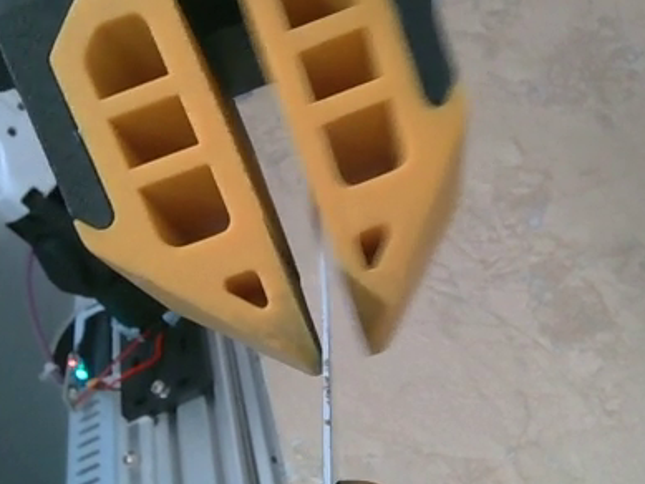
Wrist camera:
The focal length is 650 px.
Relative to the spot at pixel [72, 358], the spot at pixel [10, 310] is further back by 0.100 metres.
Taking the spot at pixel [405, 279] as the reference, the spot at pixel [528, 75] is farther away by 0.457 metres.
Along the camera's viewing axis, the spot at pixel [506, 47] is 0.594 metres out.
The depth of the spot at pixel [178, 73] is 0.095 metres.
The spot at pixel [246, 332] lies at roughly 0.096 metres from the camera.
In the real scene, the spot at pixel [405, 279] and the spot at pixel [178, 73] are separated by 0.044 metres, point to point.
